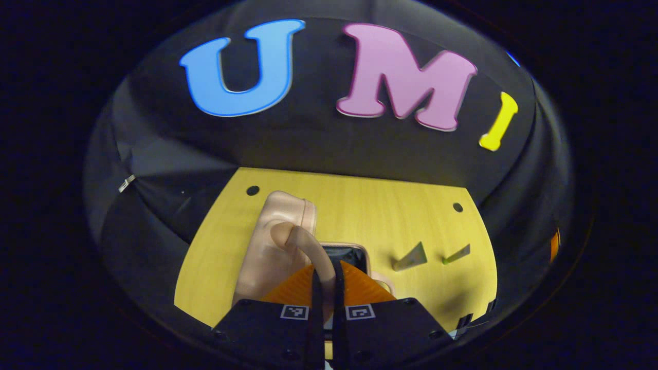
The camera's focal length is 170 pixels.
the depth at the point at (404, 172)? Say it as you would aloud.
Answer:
Fifty-six centimetres.
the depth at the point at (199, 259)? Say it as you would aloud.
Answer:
Thirty-five centimetres.
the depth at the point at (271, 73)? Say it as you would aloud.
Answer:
Twenty-six centimetres.
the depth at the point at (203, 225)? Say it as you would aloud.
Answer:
Forty-four centimetres.
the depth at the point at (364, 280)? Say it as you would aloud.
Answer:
Ten centimetres.
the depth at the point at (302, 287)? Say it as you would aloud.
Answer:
Ten centimetres.
